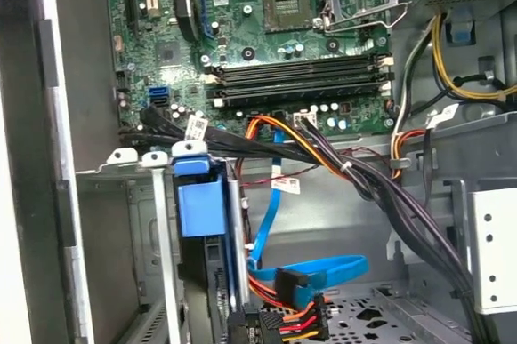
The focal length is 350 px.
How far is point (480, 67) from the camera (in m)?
0.319
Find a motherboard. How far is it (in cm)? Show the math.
Position in the image: (223, 49)
Endpoints: (114, 56), (389, 56)
Size in the image = 389 - 114 = 275 px
Physical size: about 24.2 cm
Distance = focal length * physical size / size in the image = 350 * 24.2 / 275 = 30.8 cm
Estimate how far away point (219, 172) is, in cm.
19.1
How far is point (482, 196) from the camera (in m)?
0.169
